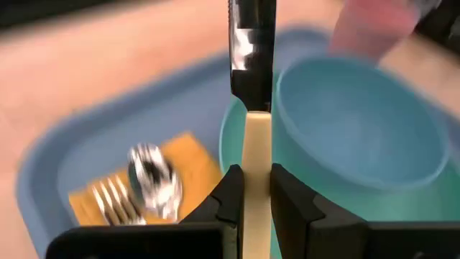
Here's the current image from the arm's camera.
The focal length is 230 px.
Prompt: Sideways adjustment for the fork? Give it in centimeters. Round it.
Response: Left by 10 cm.

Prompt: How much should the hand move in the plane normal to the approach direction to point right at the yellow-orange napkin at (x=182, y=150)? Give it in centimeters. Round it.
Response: Left by 6 cm, then down by 4 cm.

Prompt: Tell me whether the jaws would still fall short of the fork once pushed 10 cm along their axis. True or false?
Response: False.

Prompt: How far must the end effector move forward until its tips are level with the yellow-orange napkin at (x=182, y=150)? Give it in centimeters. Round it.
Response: Roughly 12 cm.

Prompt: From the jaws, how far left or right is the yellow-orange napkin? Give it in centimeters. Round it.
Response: Left by 6 cm.

